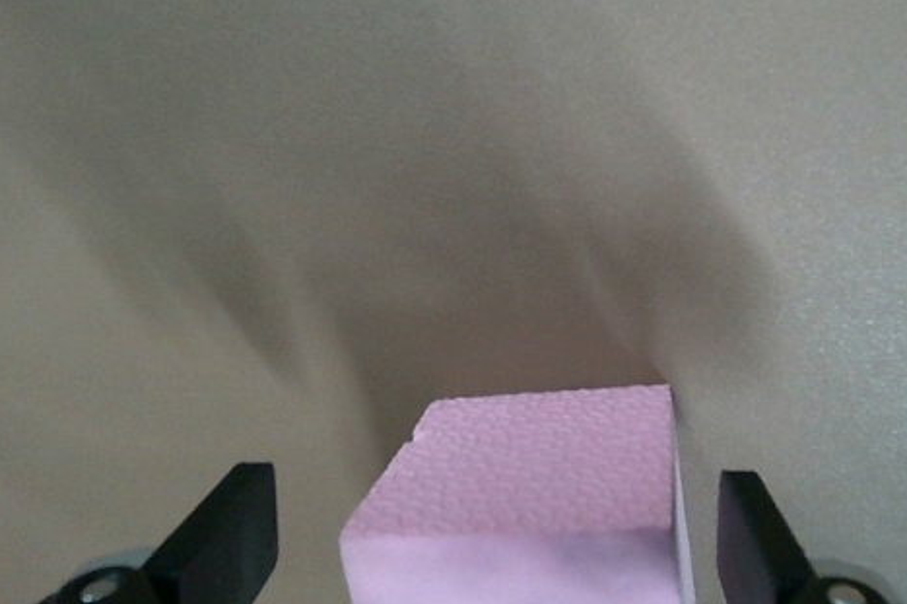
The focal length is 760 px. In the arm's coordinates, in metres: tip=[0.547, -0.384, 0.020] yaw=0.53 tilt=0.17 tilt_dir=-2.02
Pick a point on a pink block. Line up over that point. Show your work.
Pink block: at (511, 546)
Spot straight below the gripper: (498, 508)
Gap right in the picture ≈ 0.009 m
Gap up in the picture ≈ 0.013 m (as if seen from straight overhead; perspective puts the point's pixel below the landing spot)
Picture right, in the arm's axes = (cos(yaw), sin(yaw)) = (cos(0.53), sin(0.53)) = (0.863, 0.506)
Picture up, in the arm's axes = (-sin(yaw), cos(yaw)) = (-0.506, 0.863)
Move = gap right × picture right + gap up × picture up = 0.009 × (0.863, 0.506) + 0.013 × (-0.506, 0.863) = (0.001, 0.016) m
Goal = tip + move = (0.547, -0.384) + (0.001, 0.016) = (0.548, -0.368) m
Length of the move = √(0.001² + 0.016²) = 0.016 m
Lined up already (within 0.02 m)? 0.016 < 0.02, so yes
